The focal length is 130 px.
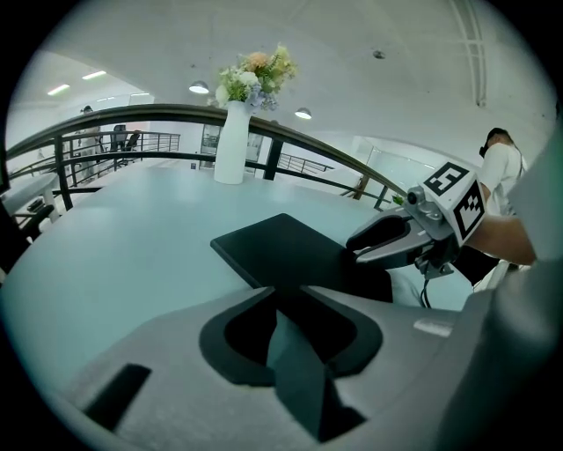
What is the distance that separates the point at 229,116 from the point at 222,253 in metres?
0.378

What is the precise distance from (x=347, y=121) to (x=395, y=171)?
2.228 metres

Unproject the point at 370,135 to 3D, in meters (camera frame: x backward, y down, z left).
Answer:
(-2.765, -2.310, -2.206)

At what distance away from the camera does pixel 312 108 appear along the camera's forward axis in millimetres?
3876

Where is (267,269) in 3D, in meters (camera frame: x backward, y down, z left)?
(-0.139, 0.049, 0.020)

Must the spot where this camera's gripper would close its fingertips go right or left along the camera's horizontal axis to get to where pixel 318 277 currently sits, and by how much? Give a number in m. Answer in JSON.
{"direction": "right", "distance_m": 0.029}

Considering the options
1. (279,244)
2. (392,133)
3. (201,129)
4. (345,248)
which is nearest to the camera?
(279,244)

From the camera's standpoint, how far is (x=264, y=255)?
0.150 m

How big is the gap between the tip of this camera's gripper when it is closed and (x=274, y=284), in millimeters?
28

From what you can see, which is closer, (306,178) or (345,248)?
(345,248)

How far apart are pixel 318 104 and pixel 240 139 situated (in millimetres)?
5187

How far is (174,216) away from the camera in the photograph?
0.581ft

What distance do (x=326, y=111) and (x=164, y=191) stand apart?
5.156 metres

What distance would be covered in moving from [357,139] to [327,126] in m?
1.129

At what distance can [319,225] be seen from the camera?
0.296m

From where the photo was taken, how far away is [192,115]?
42.4 cm

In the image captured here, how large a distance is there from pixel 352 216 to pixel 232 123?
0.482 meters

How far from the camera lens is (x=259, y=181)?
514mm

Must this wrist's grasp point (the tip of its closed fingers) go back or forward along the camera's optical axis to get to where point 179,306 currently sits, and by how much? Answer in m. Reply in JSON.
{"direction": "back", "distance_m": 0.029}

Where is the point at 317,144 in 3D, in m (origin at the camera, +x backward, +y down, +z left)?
(-0.737, -0.481, -0.188)

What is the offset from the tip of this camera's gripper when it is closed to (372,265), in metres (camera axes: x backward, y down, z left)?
(-0.042, 0.001, -0.104)

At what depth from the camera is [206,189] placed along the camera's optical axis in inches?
11.81

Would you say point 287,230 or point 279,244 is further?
point 287,230

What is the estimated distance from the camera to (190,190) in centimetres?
27.2

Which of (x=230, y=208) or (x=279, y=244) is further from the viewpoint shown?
(x=230, y=208)

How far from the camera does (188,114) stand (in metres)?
0.415

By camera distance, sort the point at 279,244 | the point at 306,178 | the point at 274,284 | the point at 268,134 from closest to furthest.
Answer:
the point at 274,284 < the point at 279,244 < the point at 268,134 < the point at 306,178
